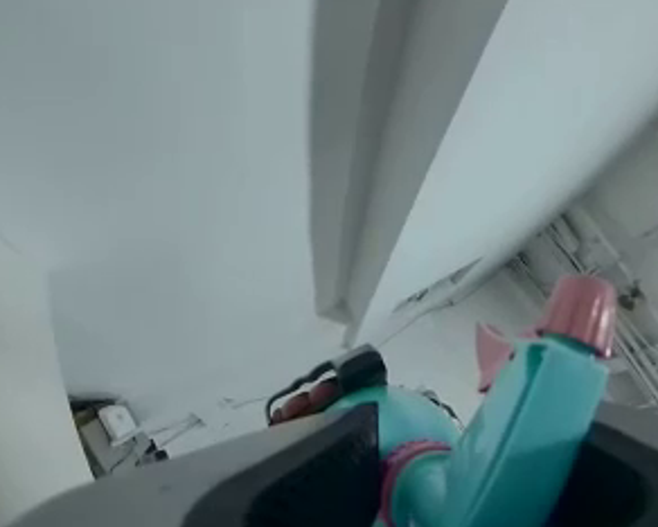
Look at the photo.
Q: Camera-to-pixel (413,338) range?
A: 8.2 feet
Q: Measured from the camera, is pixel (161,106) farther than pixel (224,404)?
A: No
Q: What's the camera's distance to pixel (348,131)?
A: 2.1 feet
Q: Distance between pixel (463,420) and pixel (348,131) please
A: 7.6 feet
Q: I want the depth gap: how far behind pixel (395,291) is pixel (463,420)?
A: 2.9 feet
